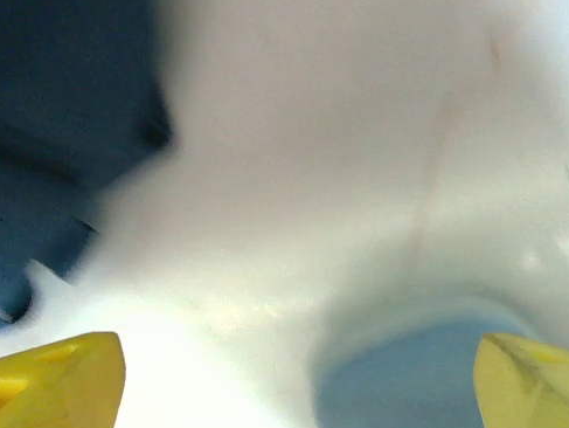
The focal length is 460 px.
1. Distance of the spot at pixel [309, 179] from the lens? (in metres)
Along the camera's viewing axis, the spot at pixel [309, 179] is 0.162 metres out.
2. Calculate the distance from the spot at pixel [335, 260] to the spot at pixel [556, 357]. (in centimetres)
Going straight from the spot at pixel [335, 260] to the spot at pixel [556, 357] covers 9.5 centimetres.
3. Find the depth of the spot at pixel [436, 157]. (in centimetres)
In camera coordinates, the spot at pixel [436, 157] has a depth of 14.8 centimetres.
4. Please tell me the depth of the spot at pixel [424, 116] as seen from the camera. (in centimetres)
The distance from the camera to the spot at pixel [424, 116] is 14.4 centimetres.
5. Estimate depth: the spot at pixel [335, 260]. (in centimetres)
From the viewpoint of this photo, the spot at pixel [335, 260] is 17.0 centimetres away.
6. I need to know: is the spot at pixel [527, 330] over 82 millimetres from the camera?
yes
